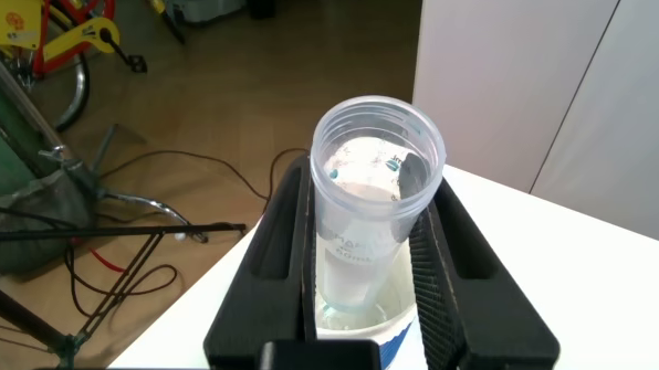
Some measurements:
How far into the scene is point (40, 178), counting from the camera? Use a full sentence.
The camera sees point (40, 178) at a depth of 1133 millimetres.
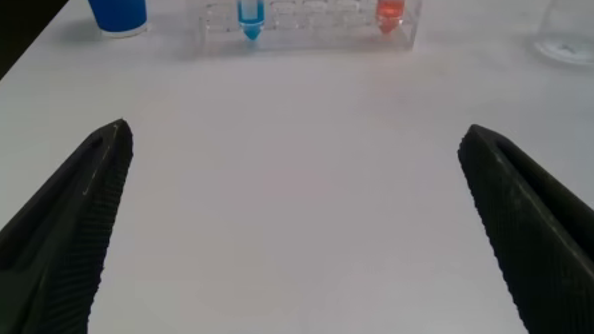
How far into the scene is point (546, 67), counting from the camera? Use a full sentence.
The camera sees point (546, 67) at a depth of 447 millimetres.
